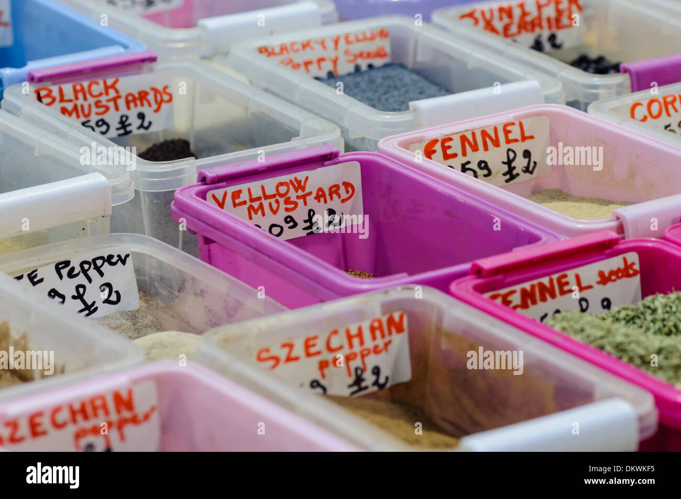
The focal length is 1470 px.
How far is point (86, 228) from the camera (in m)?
0.98
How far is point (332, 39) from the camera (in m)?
1.30
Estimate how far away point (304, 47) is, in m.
1.28
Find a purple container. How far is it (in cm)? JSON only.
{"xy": [388, 249], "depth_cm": 102.7}
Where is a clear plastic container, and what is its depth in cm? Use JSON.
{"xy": [448, 378], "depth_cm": 82.9}
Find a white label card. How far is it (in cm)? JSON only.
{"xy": [298, 201], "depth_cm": 100.6}
